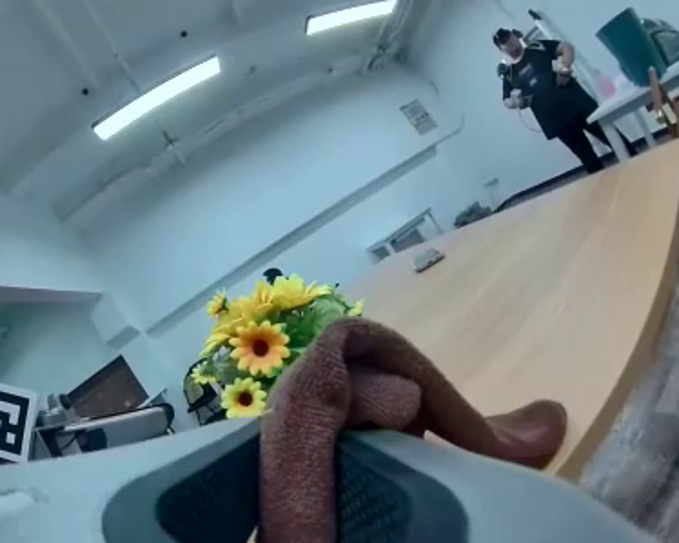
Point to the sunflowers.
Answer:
(265, 331)

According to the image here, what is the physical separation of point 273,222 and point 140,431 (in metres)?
3.326

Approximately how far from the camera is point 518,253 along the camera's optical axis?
40.2 centimetres

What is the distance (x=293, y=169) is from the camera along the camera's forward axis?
11.380 feet

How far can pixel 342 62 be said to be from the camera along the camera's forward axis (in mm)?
3364

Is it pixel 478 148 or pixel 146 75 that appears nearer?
pixel 146 75

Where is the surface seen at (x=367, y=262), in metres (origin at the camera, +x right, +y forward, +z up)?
(0.380, 3.709, 0.122)

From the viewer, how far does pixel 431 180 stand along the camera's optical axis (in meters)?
4.061

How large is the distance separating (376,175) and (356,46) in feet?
6.605

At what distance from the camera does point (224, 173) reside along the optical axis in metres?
3.225

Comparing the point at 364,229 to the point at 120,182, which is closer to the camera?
the point at 120,182

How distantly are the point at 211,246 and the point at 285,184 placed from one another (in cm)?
124.5

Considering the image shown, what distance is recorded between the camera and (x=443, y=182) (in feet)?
13.491

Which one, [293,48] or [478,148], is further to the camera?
[478,148]

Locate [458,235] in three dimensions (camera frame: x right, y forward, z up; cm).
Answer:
(36.0, 81.5, 10.9)

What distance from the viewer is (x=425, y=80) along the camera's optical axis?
13.635ft

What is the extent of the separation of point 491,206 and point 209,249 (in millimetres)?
4318

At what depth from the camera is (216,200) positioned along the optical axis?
318.0 cm

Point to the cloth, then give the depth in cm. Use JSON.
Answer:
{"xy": [318, 433], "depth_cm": 8.5}
